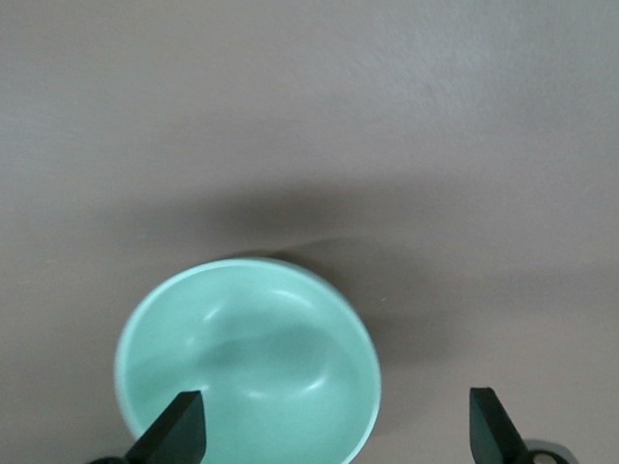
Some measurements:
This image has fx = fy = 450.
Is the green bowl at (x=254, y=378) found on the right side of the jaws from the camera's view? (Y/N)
N
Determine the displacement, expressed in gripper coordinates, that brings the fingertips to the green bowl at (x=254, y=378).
left: 5.7 cm, down: 4.1 cm and forward: 10.7 cm
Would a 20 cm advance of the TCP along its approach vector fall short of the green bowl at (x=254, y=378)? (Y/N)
N
